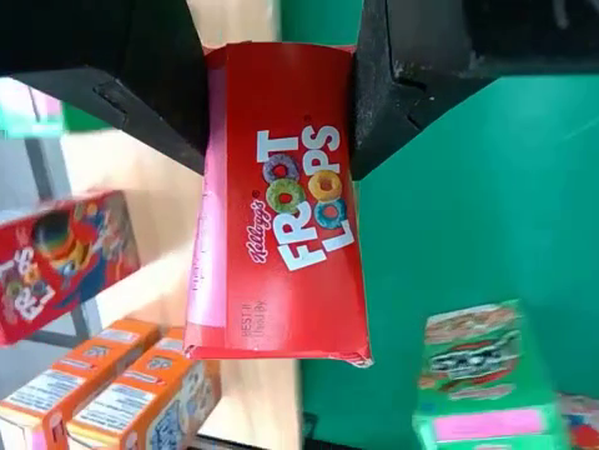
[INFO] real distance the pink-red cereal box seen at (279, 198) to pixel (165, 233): 0.273 m.
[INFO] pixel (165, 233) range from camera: 0.336 m.
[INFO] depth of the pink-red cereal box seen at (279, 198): 0.085 m.
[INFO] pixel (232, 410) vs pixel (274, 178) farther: Pixel (232, 410).
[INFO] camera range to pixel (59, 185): 1.524 m.
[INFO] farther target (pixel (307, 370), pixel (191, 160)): Pixel (307, 370).
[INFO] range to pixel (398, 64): 0.057 m.
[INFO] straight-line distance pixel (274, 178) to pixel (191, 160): 0.021 m.
